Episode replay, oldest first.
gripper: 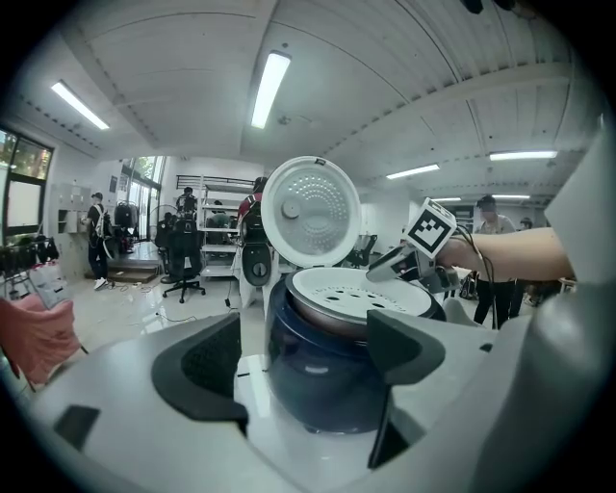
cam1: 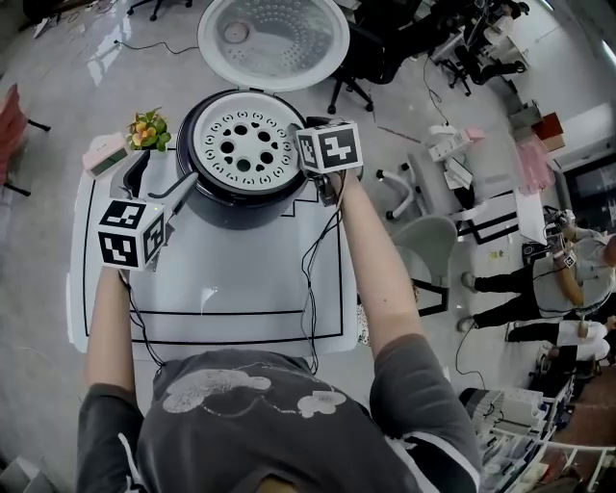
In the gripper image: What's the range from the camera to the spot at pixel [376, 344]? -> Depth: 0.2ft.
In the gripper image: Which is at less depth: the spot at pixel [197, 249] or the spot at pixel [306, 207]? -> The spot at pixel [306, 207] is closer to the camera.
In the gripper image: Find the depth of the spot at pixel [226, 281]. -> The depth is 8.2ft.
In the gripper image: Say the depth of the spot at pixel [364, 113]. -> Somewhere near 5.4ft.
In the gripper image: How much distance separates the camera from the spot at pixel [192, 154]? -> Looks like 7.8ft.
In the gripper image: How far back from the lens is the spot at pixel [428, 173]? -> It's roughly 10.2ft from the lens.
